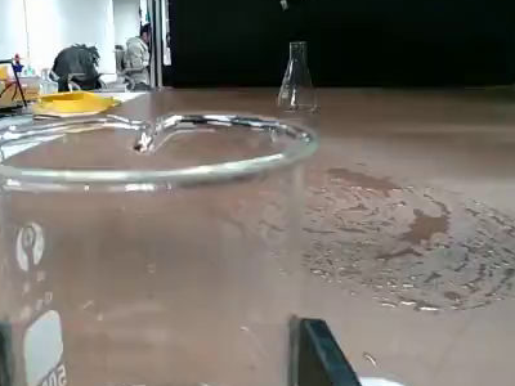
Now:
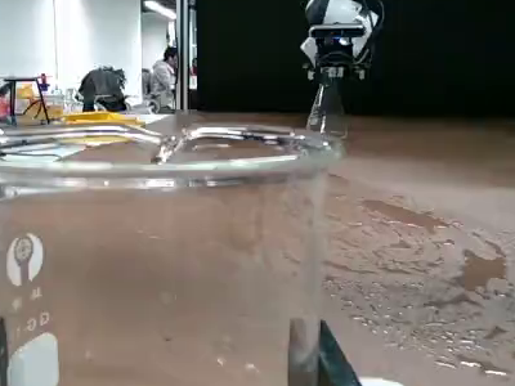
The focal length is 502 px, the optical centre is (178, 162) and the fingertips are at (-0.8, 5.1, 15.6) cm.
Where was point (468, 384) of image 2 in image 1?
[404, 319]
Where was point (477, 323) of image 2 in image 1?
[417, 270]
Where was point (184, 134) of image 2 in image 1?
[162, 120]
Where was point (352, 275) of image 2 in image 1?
[314, 236]
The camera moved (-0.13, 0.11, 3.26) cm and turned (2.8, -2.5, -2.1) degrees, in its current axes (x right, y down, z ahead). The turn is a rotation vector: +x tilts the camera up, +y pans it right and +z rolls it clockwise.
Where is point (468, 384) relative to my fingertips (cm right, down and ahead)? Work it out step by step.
Match in image 1: (404, 319)
Lens distortion: small
Corrected for the turn = (404, 319) rotated by (-2.8, 2.5, 2.1) degrees = (428, 359)
Shift in x = 428 - 468 = -40 px
Pixels from centre = 428 - 178 = 250 px
Depth = (focal length * move right - pixels from centre * move ahead) / shift = (502 * (-0.13) - 250 * 3.26) / (-40) = (-65.26 - 815) / (-40) = -880.26 / (-40) = 22.0 cm
Right of the camera ≈ 12.9 cm
Down from the camera ≈ 9.9 cm
Offset = (right, down, depth) - fingertips = (12.9, 9.9, 22.0) - (-0.8, 5.1, 15.6) = (13.7, 4.8, 6.4) cm
Would closing now pinch that exact spot? no
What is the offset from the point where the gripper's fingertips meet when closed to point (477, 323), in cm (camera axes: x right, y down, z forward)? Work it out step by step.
Match in image 1: (417, 270)
Lens distortion: small
Corrected for the turn = (417, 270) rotated by (-2.8, 2.5, 2.1) degrees = (443, 308)
Shift in x = 443 - 477 = -34 px
Pixels from centre = 443 - 178 = 265 px
Depth = (focal length * move right - pixels from centre * move ahead) / shift = (502 * (-0.13) - 265 * 3.26) / (-34) = (-65.26 - 863.9) / (-34) = -929.16 / (-34) = 27.3 cm
Right of the camera ≈ 16.4 cm
Down from the camera ≈ 8.9 cm
Offset = (right, down, depth) - fingertips = (16.4, 8.9, 27.3) - (-0.8, 5.1, 15.6) = (17.2, 3.8, 11.7) cm
Would closing now pinch that exact spot? no
